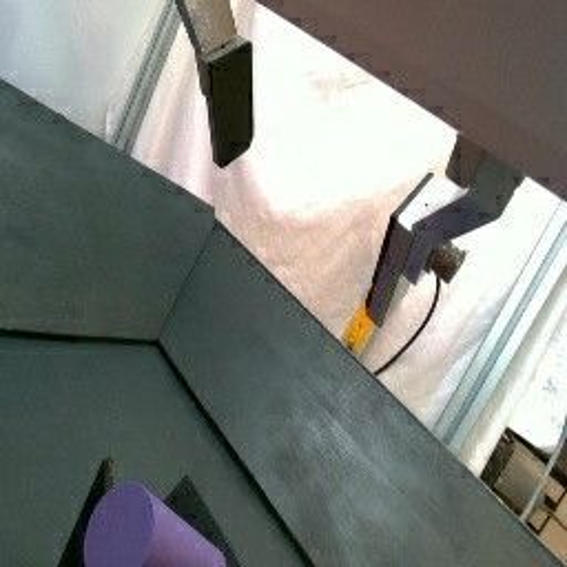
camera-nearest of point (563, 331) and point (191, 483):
point (191, 483)
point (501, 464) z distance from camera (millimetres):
601
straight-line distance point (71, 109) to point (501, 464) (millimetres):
1143
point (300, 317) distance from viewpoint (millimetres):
552
